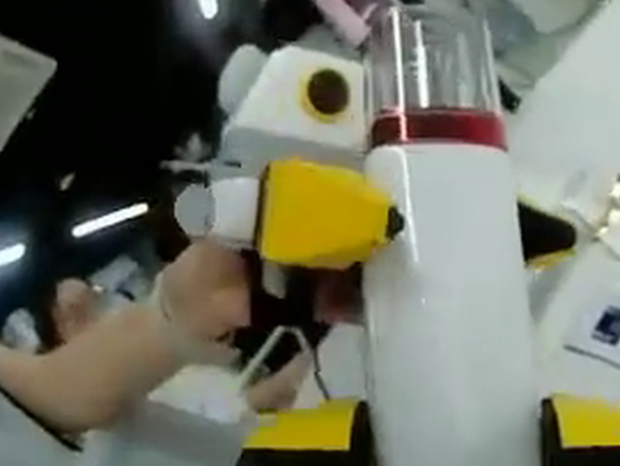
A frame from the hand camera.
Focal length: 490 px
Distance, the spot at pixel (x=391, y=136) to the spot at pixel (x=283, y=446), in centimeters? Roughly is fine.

approx 7 centimeters

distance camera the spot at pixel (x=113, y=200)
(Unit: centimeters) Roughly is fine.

I'd estimate 432 centimeters.

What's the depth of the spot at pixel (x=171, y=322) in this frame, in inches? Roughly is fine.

About 12 inches from the camera.

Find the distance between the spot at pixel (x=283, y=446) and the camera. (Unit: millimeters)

Maybe 91 millimeters.

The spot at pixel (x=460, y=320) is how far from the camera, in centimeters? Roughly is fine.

That's 10 centimeters.

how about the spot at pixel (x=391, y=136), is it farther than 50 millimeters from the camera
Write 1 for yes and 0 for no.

1

